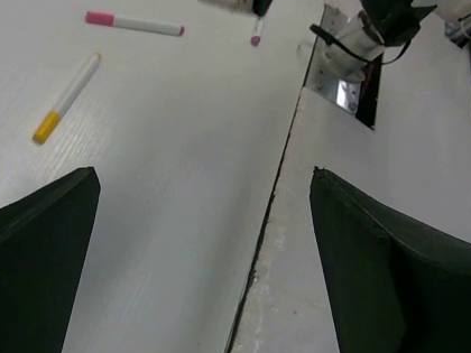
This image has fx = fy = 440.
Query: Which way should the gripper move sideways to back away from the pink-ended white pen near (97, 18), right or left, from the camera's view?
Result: right
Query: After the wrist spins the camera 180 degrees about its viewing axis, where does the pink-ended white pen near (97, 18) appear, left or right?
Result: right
